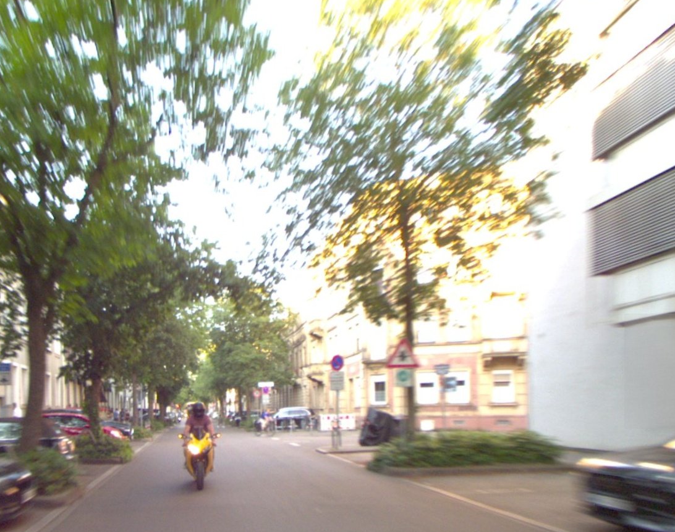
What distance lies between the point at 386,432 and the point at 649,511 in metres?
16.1

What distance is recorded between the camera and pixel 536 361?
20.2 meters

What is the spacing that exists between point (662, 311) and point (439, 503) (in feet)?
22.9

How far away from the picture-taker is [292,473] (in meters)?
13.6

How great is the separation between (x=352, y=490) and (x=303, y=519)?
3.47 m

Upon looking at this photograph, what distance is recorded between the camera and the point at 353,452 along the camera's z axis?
1935 cm

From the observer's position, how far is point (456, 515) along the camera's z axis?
346 inches

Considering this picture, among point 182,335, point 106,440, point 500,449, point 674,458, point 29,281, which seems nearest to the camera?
point 674,458

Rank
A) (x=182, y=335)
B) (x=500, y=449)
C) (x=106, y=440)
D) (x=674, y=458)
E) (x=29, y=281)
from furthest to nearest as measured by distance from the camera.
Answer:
(x=182, y=335), (x=106, y=440), (x=500, y=449), (x=29, y=281), (x=674, y=458)

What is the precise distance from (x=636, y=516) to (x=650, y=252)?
9228 millimetres

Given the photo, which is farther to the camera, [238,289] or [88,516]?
[238,289]

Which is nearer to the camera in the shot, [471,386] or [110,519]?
[110,519]

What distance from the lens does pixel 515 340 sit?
3404 centimetres

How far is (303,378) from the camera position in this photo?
5524cm

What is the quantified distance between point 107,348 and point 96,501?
289 inches

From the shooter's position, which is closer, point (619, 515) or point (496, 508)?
point (619, 515)

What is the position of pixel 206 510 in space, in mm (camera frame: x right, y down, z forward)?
(-2000, 3831, 8348)

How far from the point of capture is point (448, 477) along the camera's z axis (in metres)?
12.9

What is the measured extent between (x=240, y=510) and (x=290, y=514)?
0.90 meters

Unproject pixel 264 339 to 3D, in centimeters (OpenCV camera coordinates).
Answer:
(-646, 635, 5143)

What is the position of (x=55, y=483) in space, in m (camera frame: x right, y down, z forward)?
(-4.49, 3.39, 7.96)

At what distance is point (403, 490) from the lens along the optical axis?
11.4 m

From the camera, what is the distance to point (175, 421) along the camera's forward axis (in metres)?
62.2
